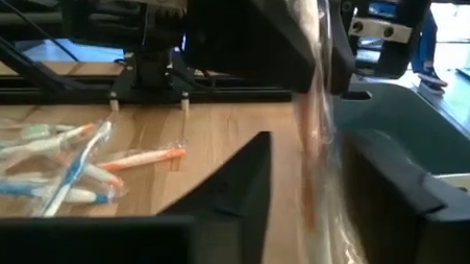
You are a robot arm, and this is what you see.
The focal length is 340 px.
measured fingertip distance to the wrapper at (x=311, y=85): 0.019 meters
